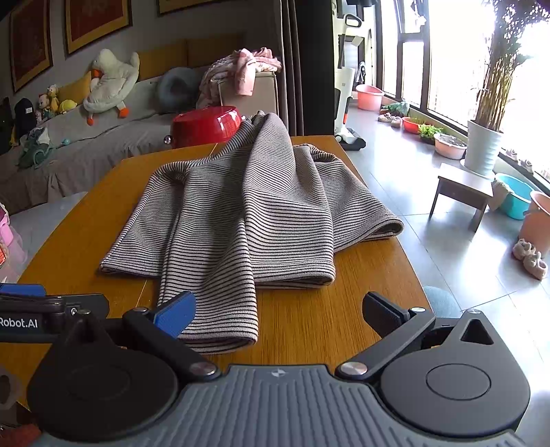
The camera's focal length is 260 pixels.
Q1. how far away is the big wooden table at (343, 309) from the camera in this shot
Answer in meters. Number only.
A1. 0.200

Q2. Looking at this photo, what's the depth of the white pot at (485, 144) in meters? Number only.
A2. 1.218

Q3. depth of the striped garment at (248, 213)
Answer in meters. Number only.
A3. 0.238

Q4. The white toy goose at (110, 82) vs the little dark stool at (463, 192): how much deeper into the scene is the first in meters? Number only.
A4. 0.273

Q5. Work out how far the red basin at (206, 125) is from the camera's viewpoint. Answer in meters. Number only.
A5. 0.709

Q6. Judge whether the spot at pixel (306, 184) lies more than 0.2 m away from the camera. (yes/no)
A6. Yes

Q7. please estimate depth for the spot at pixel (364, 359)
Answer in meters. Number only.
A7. 0.061

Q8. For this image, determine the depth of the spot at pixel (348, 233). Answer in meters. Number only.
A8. 0.258

